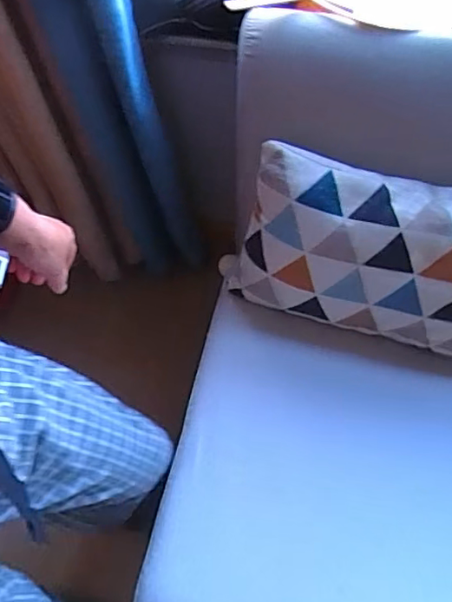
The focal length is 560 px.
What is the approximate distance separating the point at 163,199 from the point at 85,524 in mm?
545

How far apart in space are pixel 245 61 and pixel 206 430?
504mm

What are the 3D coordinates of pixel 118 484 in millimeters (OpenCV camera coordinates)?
(-122, 204, 668)

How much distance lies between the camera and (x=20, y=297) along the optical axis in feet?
3.989

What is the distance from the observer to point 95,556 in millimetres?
1005

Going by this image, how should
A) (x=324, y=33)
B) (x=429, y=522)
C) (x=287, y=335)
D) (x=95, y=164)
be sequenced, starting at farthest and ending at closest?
(x=95, y=164)
(x=287, y=335)
(x=429, y=522)
(x=324, y=33)

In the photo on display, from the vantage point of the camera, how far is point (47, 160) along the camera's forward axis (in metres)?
0.961

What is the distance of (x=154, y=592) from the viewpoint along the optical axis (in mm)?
704

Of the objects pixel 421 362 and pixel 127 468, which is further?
pixel 421 362

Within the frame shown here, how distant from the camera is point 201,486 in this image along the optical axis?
774 mm

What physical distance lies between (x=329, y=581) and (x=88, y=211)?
2.397ft

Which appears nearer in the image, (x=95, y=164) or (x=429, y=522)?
(x=429, y=522)

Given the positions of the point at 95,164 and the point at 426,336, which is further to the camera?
the point at 95,164

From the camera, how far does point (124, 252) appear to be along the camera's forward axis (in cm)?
118.3

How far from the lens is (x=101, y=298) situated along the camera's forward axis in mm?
1239

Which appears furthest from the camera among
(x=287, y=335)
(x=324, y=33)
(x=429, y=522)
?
(x=287, y=335)

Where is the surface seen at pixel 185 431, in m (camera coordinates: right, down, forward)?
(-0.057, 0.177, 0.807)

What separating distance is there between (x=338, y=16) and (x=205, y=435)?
580 millimetres

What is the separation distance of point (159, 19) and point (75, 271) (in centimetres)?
61.2

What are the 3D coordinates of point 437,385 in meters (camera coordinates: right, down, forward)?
(0.295, 0.114, 0.803)

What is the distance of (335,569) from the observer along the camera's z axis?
28.48 inches

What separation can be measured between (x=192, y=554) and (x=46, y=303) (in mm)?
679

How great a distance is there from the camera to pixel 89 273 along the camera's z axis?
1225 mm
